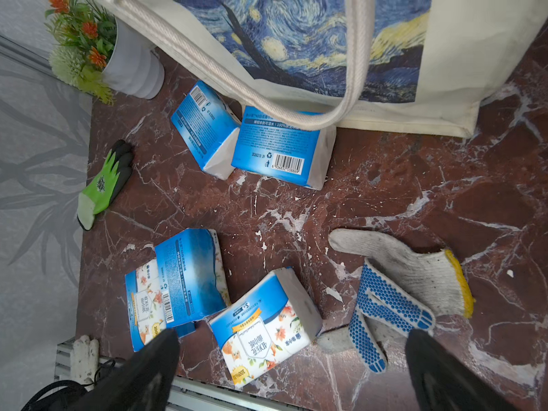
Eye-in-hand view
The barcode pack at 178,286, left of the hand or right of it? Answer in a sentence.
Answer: To reach the barcode pack at 178,286, the hand has to go left.
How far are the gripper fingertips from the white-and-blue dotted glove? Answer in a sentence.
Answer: The Euclidean distance from the gripper fingertips to the white-and-blue dotted glove is 22.5 cm.
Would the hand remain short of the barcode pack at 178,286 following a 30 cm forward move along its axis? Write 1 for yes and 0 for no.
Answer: 0
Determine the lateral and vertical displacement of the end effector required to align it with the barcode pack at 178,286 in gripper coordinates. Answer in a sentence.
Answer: To center the barcode pack at 178,286 on the tool axis, the gripper moves 18.0 cm left and 18.1 cm down.
